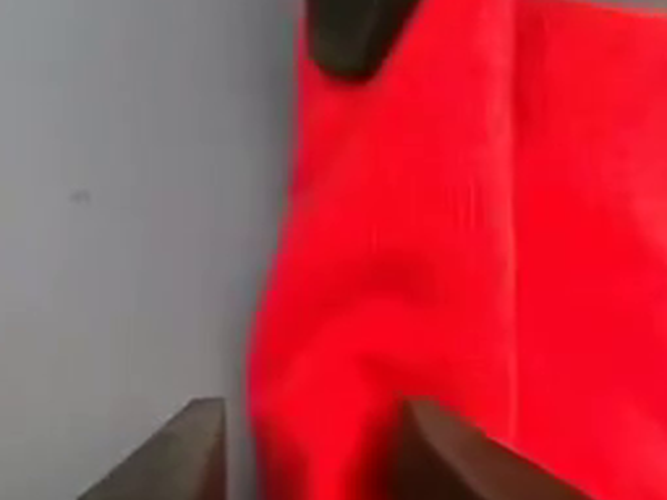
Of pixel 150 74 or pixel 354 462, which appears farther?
pixel 150 74

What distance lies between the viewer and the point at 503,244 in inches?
4.33

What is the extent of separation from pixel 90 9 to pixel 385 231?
73 mm

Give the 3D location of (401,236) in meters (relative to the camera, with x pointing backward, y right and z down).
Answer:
(-0.109, 0.008, -0.002)

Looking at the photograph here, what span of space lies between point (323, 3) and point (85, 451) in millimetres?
71

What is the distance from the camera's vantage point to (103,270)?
126 mm

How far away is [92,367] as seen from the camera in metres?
0.12

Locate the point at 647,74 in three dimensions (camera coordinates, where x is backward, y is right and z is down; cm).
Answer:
(-15.7, 5.5, -3.1)

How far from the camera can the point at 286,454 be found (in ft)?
0.36

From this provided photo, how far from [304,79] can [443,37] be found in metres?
0.03

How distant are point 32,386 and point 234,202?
0.141 feet

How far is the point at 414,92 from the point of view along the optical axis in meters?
0.11

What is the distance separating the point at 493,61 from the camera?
0.11 meters

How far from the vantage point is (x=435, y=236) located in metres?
0.11

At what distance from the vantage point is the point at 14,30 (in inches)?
5.54

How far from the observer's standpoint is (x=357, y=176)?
0.372 feet

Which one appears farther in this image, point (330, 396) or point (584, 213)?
point (584, 213)

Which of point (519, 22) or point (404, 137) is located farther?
point (519, 22)

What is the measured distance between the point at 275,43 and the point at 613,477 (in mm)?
90

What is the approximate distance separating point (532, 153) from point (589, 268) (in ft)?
0.07

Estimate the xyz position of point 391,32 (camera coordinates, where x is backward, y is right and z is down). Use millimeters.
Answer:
(-115, 7, -29)
